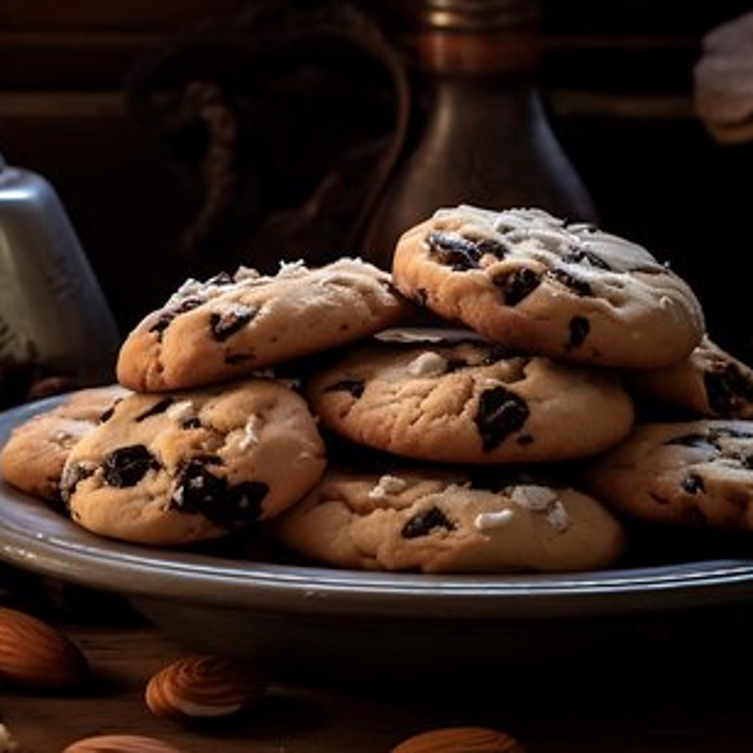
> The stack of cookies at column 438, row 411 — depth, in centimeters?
60.8 centimeters
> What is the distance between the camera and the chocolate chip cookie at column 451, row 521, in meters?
0.600 meters
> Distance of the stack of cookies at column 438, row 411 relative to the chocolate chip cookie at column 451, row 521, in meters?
0.024 meters
